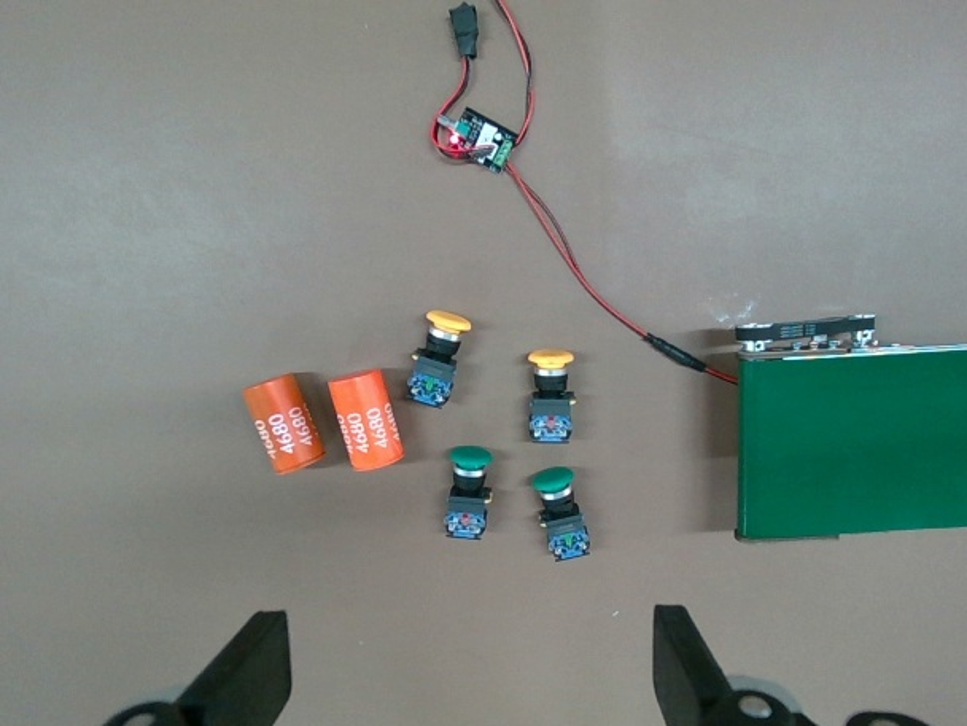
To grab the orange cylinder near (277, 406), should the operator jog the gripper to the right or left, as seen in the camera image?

left

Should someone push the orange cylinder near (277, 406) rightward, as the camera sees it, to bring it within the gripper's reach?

yes

